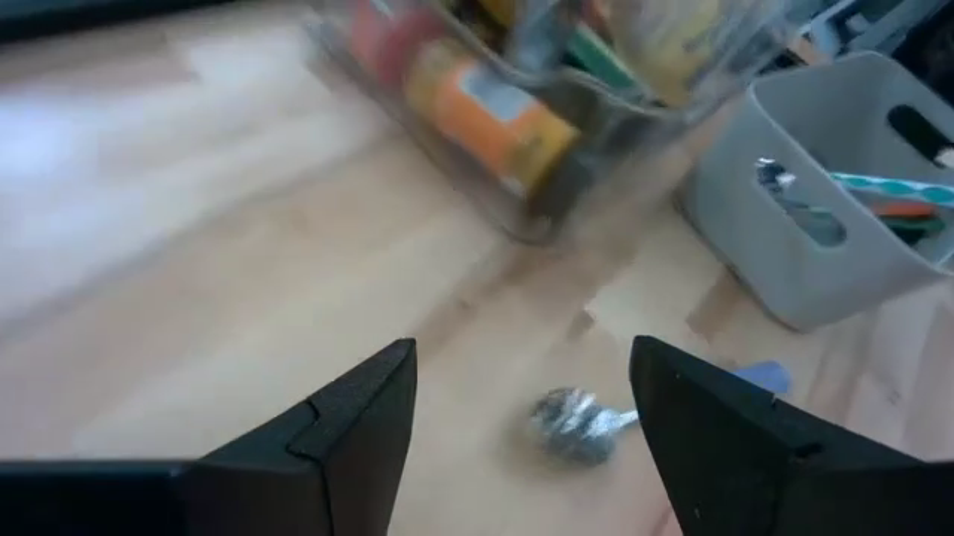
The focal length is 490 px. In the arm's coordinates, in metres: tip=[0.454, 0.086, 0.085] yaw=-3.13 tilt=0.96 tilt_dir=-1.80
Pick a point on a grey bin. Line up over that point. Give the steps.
Grey bin: pixel (810, 121)
Where the gripper would land: (428, 453)
Error right in the image ≈ 0.278 m
Error up in the image ≈ 0.255 m
Image right, in the arm's axes = (cos(yaw), sin(yaw)) = (cos(-3.13), sin(-3.13)) = (-1.000, -0.012)
Image up, in the arm's axes = (-sin(yaw), cos(yaw)) = (0.012, -1.000)
Move = error right × image right + error up × image up = 0.278 × (-1.000, -0.012) + 0.255 × (0.012, -1.000) = (-0.275, -0.258) m
New position = tip + move = (0.454, 0.086) + (-0.275, -0.258) = (0.179, -0.172) m
Length of the move = √((-0.275)² + (-0.258)²) = 0.377 m
Already lined up (within 0.02 m)? 0.377 ≥ 0.02, so no
